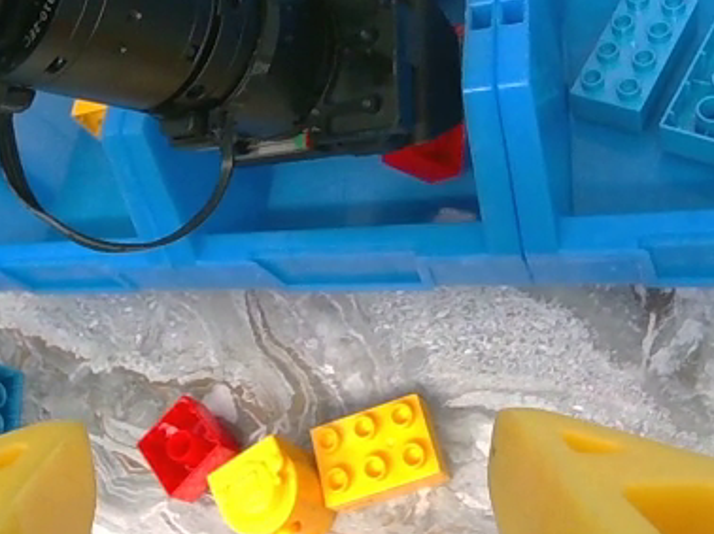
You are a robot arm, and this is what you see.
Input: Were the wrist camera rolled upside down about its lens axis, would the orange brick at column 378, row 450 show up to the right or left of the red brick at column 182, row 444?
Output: Left
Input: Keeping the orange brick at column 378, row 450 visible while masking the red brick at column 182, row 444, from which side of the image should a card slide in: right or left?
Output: Left
